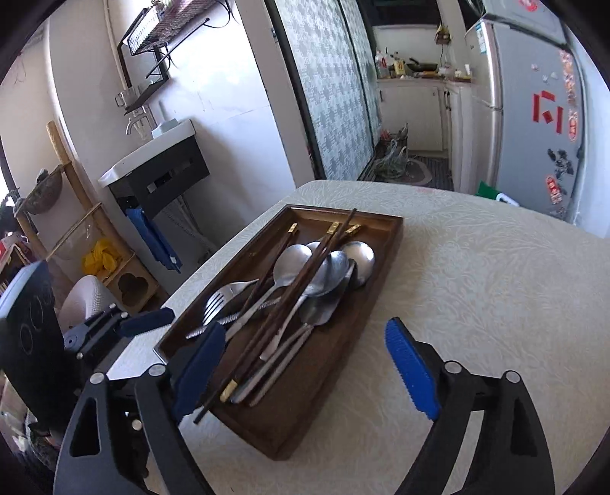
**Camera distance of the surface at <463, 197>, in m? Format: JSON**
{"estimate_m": 0.311}

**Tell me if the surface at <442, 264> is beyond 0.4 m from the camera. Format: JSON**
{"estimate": false}

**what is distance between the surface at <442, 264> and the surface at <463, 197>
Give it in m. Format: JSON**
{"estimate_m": 0.168}

